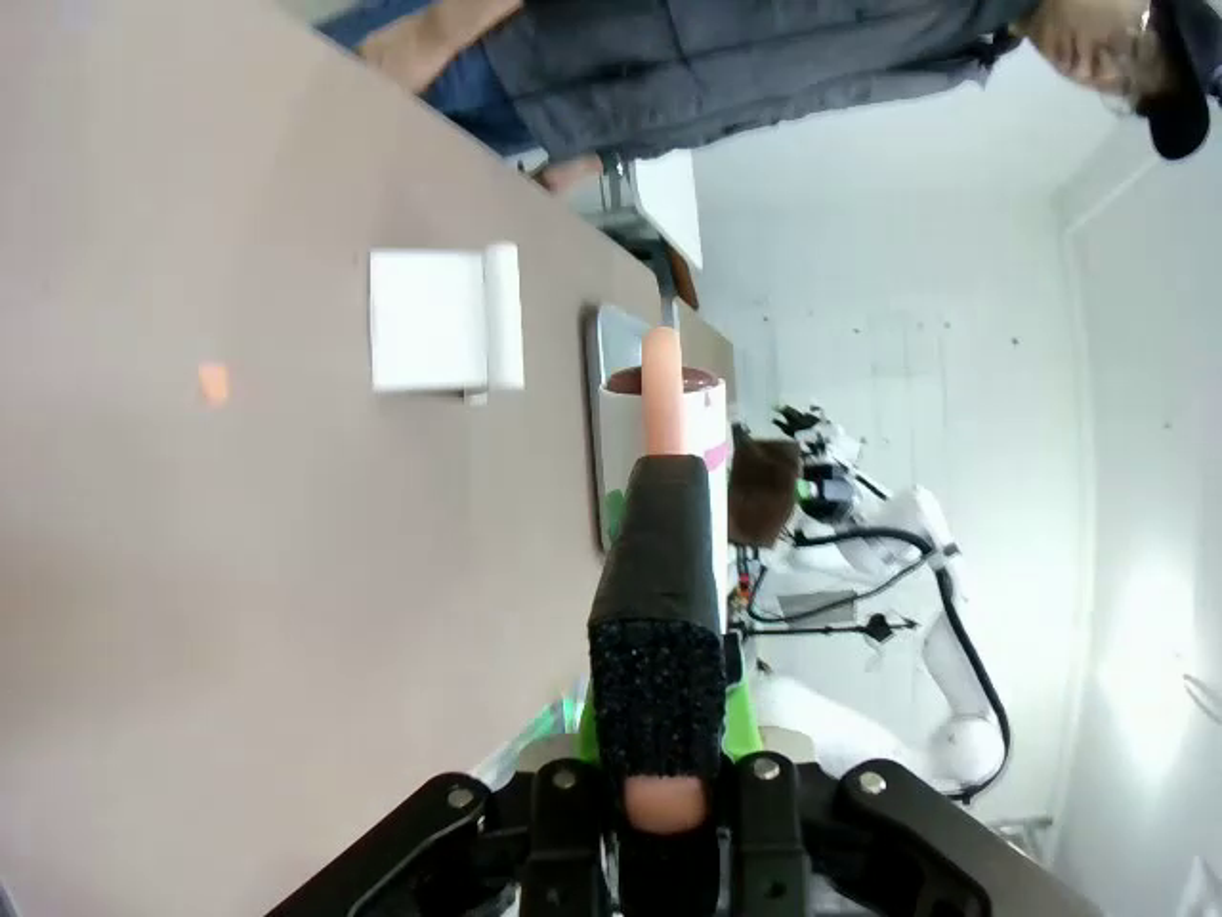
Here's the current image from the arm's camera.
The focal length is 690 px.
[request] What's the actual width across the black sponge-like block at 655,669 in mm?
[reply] Roughly 21 millimeters.
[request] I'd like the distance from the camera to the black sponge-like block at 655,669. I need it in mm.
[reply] Roughly 106 millimeters.
